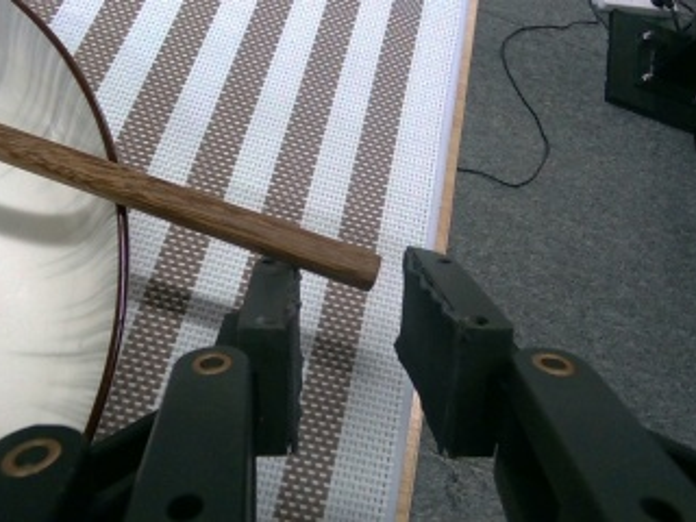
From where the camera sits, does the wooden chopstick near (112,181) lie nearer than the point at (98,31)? Yes.
